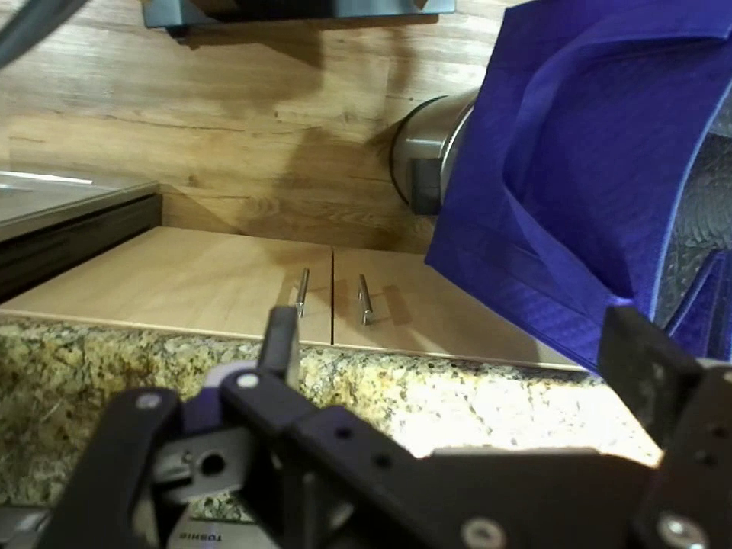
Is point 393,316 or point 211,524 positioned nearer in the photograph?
point 211,524

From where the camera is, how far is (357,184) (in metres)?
1.35

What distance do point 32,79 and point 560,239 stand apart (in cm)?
125.2

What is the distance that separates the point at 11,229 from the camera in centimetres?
69.1

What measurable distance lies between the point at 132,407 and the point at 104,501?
0.91 inches

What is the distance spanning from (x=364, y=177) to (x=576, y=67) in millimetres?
859

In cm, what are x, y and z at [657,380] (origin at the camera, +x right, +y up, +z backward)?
(6.9, -2.5, -13.4)

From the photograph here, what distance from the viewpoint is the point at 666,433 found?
13.2 cm

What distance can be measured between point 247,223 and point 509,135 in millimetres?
881

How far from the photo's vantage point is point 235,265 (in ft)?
3.21

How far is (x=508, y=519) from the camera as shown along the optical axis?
7.4 centimetres

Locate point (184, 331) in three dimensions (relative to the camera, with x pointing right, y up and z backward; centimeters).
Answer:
(-18.9, -5.9, -57.5)

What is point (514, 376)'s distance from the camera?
1.903 feet

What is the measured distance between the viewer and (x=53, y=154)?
1.28 metres

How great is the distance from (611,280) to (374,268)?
0.71 m

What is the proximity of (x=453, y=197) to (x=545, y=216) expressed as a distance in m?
0.19

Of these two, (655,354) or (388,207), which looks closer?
(655,354)

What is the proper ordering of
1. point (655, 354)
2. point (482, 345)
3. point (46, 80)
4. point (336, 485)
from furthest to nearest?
point (46, 80) > point (482, 345) > point (655, 354) > point (336, 485)

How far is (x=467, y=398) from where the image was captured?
0.58m

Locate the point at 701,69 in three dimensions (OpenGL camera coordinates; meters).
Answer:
(0.221, 0.136, -0.377)

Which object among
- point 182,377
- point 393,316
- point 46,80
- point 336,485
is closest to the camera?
point 336,485

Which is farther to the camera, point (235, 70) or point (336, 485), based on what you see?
point (235, 70)

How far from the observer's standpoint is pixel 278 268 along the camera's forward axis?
1.01 meters
